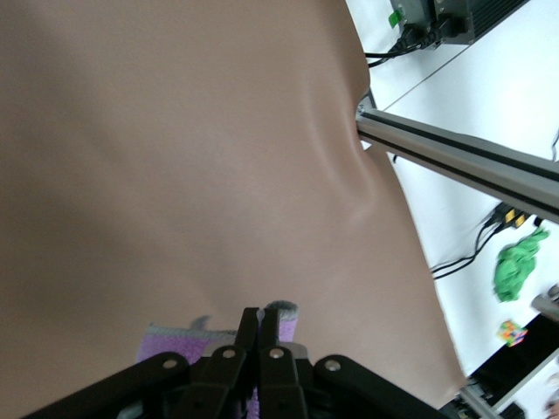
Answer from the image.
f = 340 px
Q: 7 cm — is the towel at pixel (167, 343) closer than that to the camera?
A: no
Q: Is the distance from the camera to the spot at pixel (217, 192) greater than the distance to the spot at pixel (307, 210)?
A: no
Q: Find the depth of the spot at pixel (320, 209).
A: 57.5 cm
